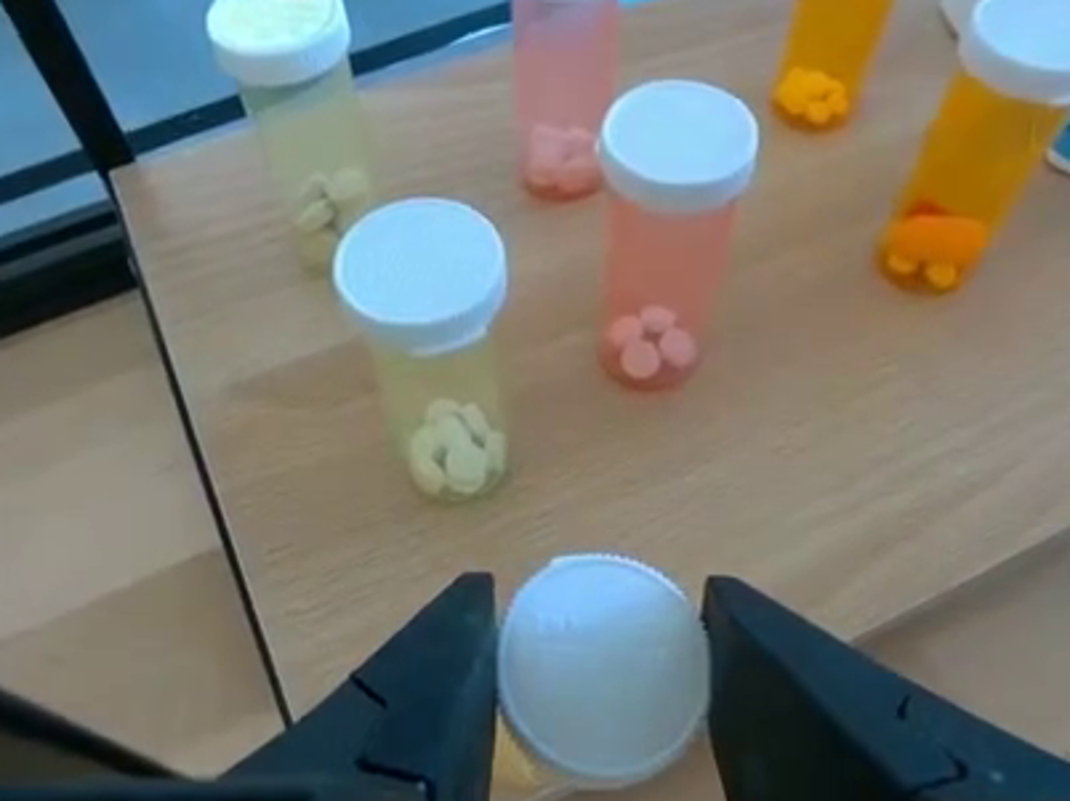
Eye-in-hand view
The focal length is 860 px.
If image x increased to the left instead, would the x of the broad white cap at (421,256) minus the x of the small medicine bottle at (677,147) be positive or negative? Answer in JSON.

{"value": "positive"}

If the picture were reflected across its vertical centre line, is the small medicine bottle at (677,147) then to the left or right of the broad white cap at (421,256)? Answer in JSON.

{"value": "left"}

